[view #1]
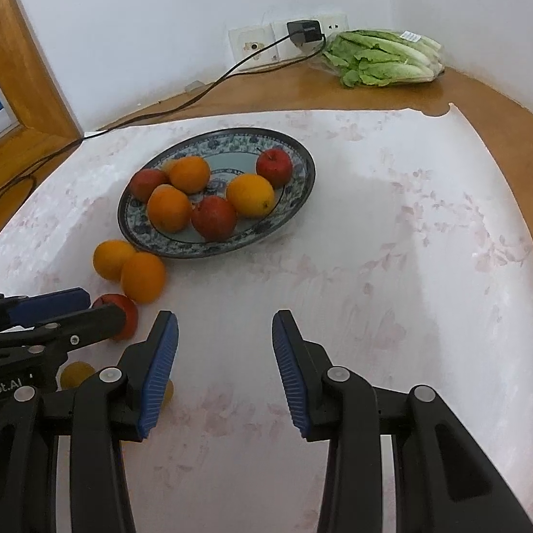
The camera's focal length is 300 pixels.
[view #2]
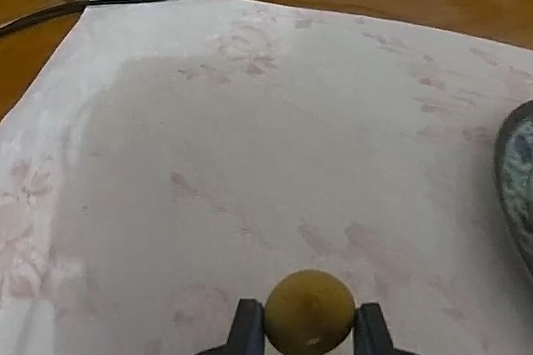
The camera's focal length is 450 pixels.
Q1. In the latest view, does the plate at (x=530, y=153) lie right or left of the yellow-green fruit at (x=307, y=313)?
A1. Right

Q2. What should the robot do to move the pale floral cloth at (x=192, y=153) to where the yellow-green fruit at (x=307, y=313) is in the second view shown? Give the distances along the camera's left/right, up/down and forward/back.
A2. Right: 0.051 m, down: 0.049 m, back: 0.086 m

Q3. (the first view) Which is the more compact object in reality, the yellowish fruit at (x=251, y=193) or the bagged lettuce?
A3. The yellowish fruit

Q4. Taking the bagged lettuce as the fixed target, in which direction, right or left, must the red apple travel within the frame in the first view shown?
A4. Right

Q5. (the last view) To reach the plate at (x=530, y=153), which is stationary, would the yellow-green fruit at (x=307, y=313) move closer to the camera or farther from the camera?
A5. Farther

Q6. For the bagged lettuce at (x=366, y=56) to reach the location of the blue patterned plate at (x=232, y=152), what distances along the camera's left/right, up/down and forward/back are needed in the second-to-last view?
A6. Left: 0.210 m, down: 0.194 m, back: 0.058 m

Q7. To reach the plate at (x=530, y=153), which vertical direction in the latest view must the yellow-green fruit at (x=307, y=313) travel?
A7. Up

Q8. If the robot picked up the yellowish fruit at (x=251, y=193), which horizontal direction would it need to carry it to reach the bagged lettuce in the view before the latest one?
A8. Right

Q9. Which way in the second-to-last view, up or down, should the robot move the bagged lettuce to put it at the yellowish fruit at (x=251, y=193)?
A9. Down

